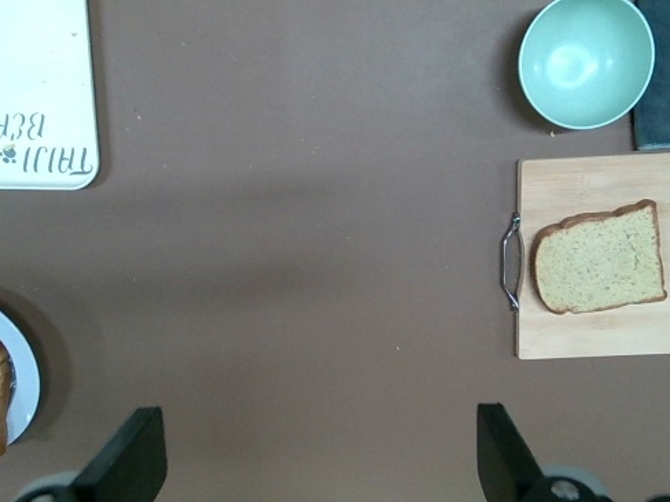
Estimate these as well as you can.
Operator: One statement says the plate at (4, 88) is right of the image centre; another says it is left. Which should be accepted, the second or the first?
A. the first
B. the second
Robot: B
Operator: If the centre marker had to be moved to sit on the plate at (4, 88), should the marker go left or right?
A. right
B. left
Robot: B
Operator: If this photo were rotated 180 degrees, would the bread at (596, 262) end up right of centre?
A. no
B. yes
Robot: A
